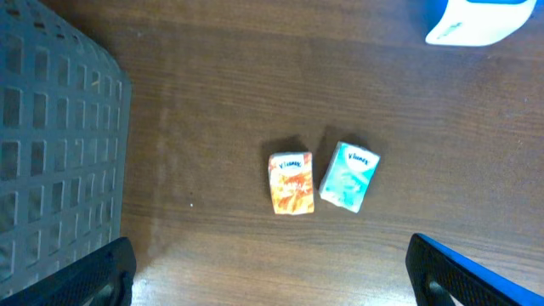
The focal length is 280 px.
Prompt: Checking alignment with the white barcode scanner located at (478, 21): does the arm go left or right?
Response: Right.

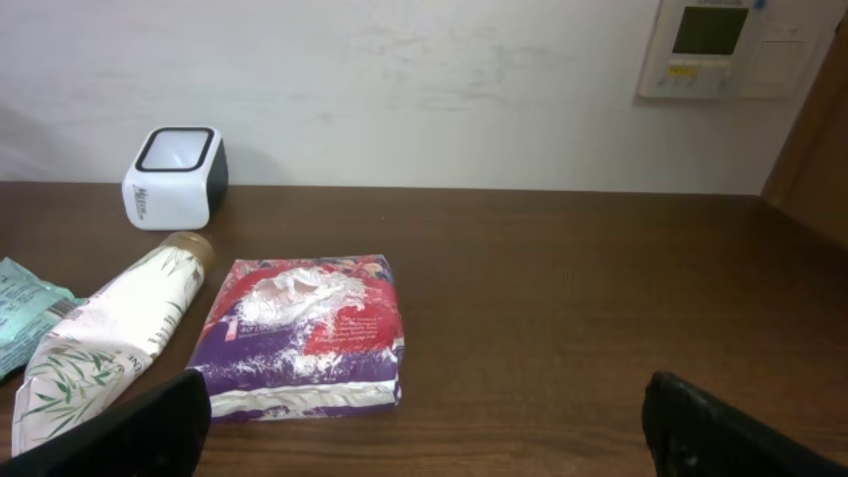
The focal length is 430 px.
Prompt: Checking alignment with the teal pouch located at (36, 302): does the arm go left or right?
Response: Left.

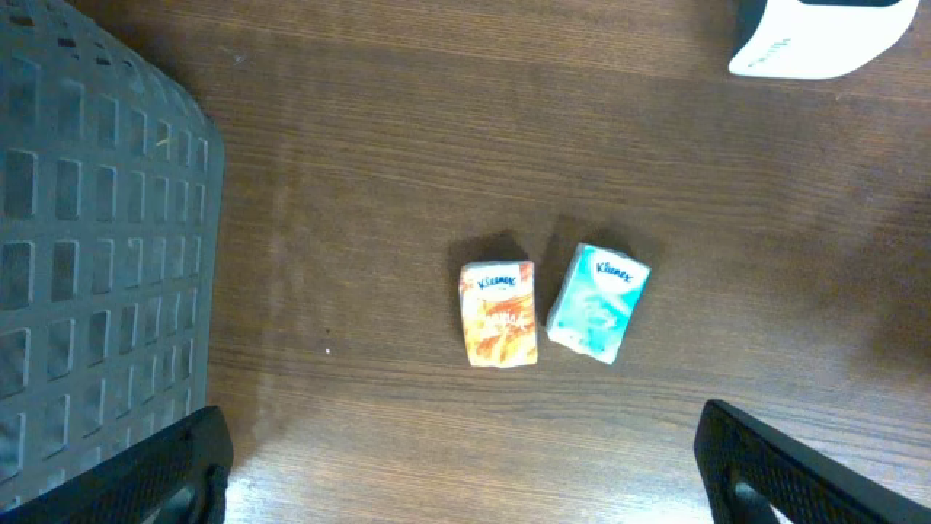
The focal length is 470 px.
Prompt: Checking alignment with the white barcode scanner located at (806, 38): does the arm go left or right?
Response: Right.

